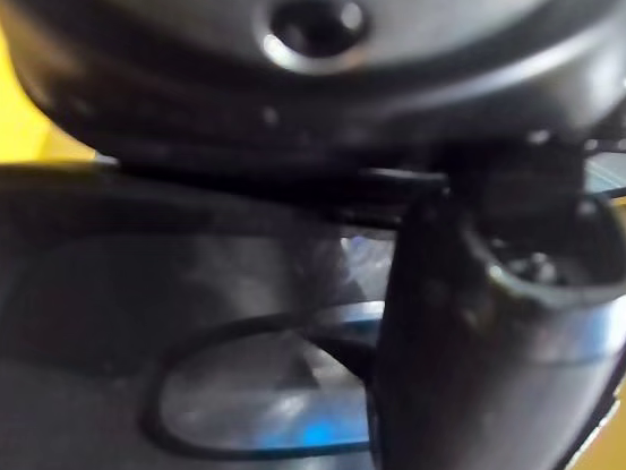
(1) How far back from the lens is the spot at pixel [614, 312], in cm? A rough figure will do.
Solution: 4 cm
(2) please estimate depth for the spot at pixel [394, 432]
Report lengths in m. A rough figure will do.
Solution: 0.06 m
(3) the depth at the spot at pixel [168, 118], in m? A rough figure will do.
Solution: 0.05 m
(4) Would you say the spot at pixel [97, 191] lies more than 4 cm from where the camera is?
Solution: yes
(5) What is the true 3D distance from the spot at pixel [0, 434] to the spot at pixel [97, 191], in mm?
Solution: 57 mm
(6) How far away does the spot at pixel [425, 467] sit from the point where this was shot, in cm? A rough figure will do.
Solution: 6 cm
